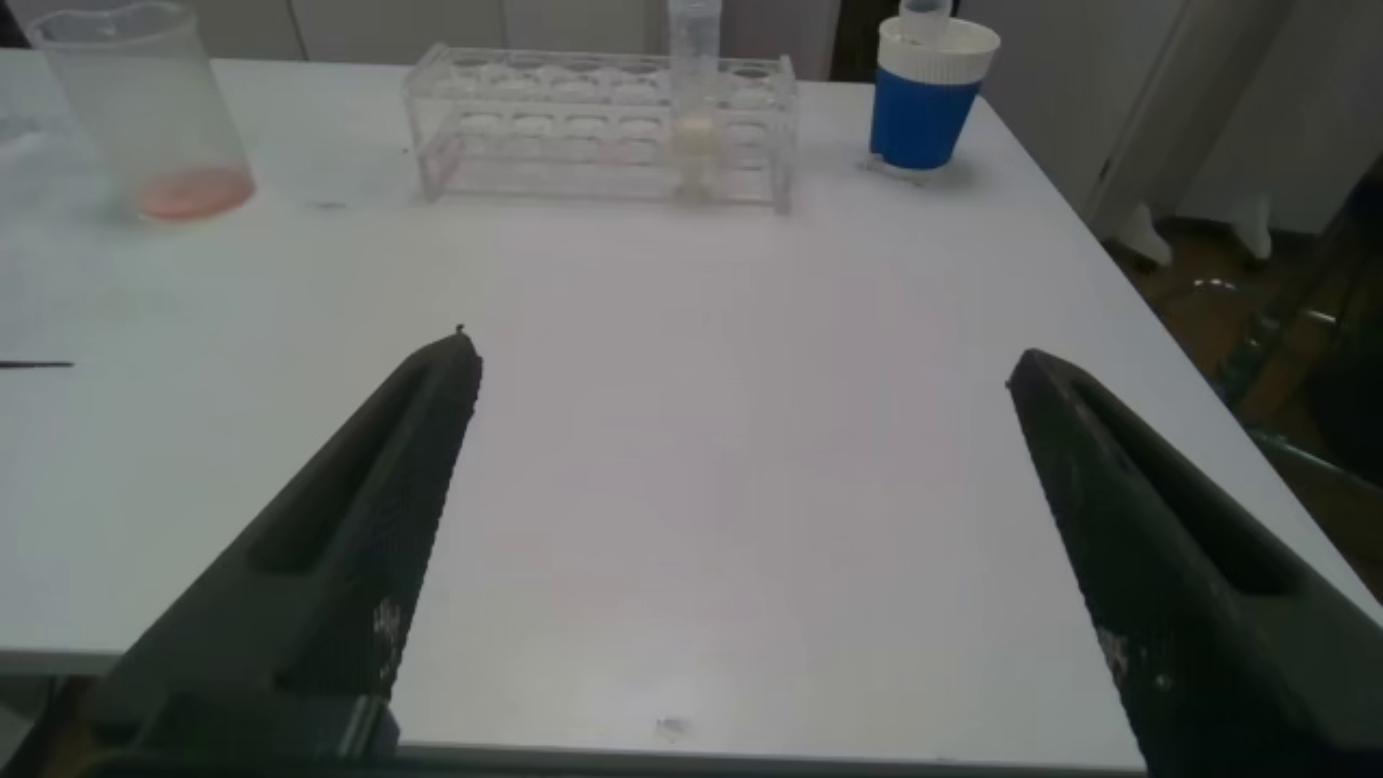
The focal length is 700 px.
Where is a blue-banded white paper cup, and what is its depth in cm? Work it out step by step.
Location: (930, 78)
Endpoints: (928, 173), (939, 42)
Apparent size = √((939 - 928)² + (173 - 42)²) = 131 px
Physical size ≈ 8.7 cm
Distance from the camera = focal length × physical size / apparent size = 700 × 8.7 / 131 = 46.5 cm
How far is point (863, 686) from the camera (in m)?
0.228
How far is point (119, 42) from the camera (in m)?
0.364
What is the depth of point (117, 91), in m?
0.376
